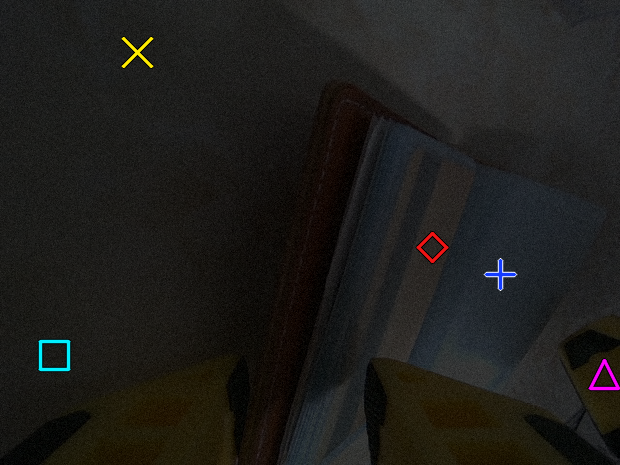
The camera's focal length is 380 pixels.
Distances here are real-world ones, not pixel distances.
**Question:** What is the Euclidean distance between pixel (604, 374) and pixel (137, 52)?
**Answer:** I'd say 22.0 cm.

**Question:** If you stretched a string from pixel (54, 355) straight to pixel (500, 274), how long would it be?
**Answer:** Roughly 14.1 cm in a straight line.

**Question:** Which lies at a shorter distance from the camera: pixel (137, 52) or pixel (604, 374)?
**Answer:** I'd say pixel (137, 52).

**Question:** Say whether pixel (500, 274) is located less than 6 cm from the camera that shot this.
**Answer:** No

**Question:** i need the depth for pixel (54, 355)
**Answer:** Roughly 7.4 cm.

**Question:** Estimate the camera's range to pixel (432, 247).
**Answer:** Pixel (432, 247) sits about 10.9 cm away.

